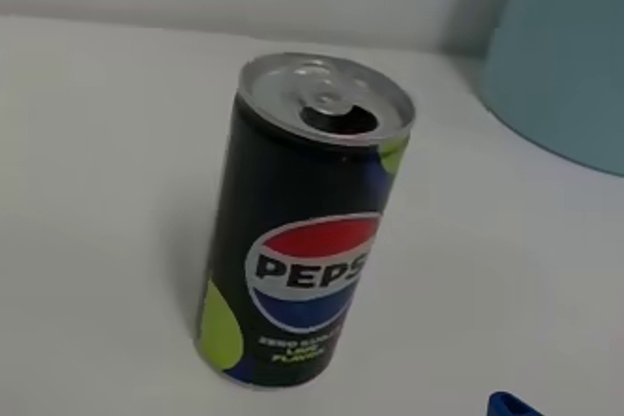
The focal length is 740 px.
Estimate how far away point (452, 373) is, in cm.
27.2
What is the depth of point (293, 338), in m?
0.240
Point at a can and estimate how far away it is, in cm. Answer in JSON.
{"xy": [308, 175], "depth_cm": 20.1}
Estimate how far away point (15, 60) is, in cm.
42.9
